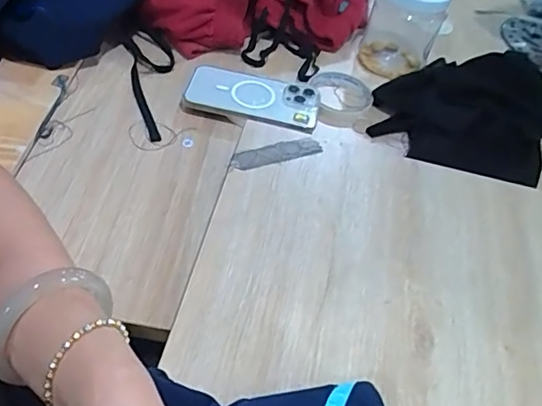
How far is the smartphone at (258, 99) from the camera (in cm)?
64.5
